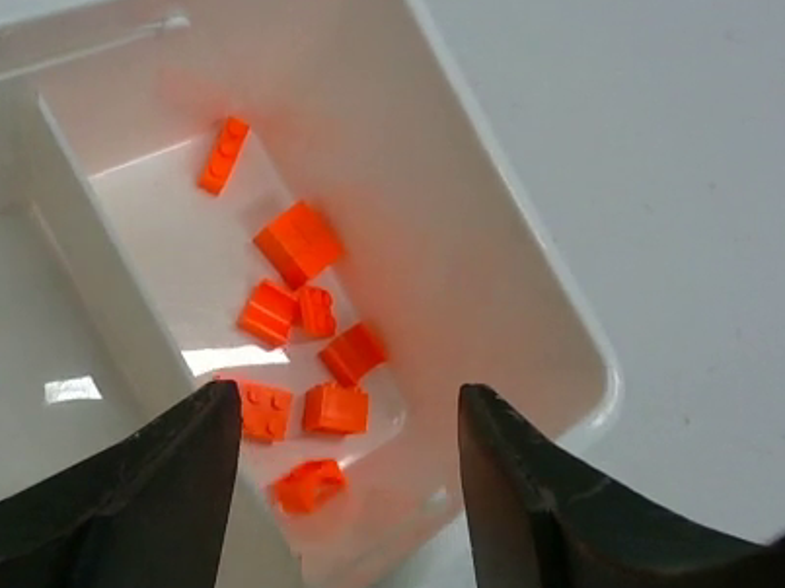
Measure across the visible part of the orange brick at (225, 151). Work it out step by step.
Real size: about 2.7 cm
Endpoints: (208, 192), (239, 119)
Size in the image = sqrt((239 - 208)^2 + (192 - 119)^2) = 79 px
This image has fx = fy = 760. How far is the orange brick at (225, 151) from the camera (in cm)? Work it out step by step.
Depth = focal length * real size / size in the image = 760 * 2.7 / 79 = 26.0 cm
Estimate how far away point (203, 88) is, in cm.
21.9
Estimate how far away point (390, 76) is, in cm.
20.1
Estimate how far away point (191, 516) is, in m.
0.110
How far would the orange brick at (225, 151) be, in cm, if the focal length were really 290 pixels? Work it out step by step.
Depth = focal length * real size / size in the image = 290 * 2.7 / 79 = 9.9 cm
